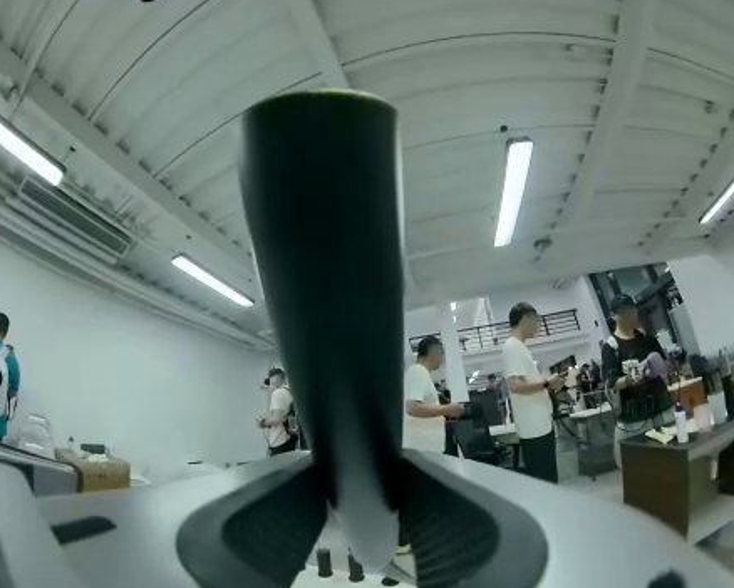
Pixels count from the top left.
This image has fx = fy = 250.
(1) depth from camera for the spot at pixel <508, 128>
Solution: 1.698m.
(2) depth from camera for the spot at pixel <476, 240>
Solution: 2.978m.
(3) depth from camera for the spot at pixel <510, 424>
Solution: 2.597m.
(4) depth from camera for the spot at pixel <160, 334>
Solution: 3.062m.
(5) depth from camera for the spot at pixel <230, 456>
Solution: 3.494m.
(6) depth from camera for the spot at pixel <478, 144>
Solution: 1.861m.
